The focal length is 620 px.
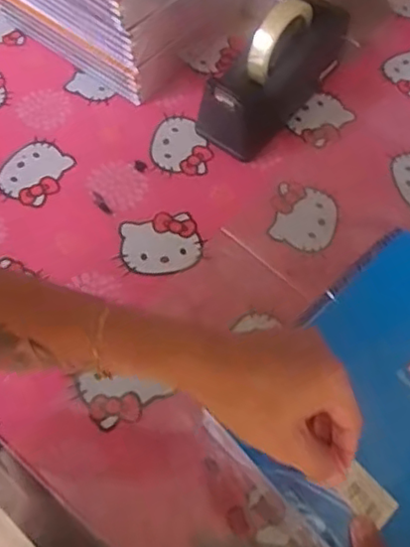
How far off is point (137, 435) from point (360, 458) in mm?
227

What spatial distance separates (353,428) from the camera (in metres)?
0.42

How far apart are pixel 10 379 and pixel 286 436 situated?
12.03 inches

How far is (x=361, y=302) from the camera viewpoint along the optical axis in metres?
0.56

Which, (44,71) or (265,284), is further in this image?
(44,71)

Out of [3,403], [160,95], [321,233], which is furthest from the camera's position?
[160,95]

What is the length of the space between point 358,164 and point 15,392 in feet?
1.41

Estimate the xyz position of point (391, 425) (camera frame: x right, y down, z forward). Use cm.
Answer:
(14.8, 11.6, 51.6)

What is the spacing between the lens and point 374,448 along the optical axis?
509mm

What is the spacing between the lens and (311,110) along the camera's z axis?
0.73 meters

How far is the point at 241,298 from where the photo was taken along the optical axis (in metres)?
0.63

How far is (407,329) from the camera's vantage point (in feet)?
1.78

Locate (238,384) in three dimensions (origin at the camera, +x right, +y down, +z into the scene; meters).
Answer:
(0.021, 0.065, 0.393)

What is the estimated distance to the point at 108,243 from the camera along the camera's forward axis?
0.65 m

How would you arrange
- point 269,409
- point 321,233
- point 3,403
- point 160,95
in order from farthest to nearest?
point 160,95 → point 321,233 → point 3,403 → point 269,409

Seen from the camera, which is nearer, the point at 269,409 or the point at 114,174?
the point at 269,409

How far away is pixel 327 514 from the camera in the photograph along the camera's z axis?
0.48 metres

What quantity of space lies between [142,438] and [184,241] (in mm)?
194

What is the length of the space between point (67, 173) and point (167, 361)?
36.3 cm

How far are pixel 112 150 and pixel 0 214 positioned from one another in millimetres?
141

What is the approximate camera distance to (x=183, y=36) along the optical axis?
0.73 m

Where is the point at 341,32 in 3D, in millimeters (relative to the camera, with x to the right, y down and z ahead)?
(166, -293, 715)

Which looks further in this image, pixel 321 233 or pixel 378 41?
pixel 378 41
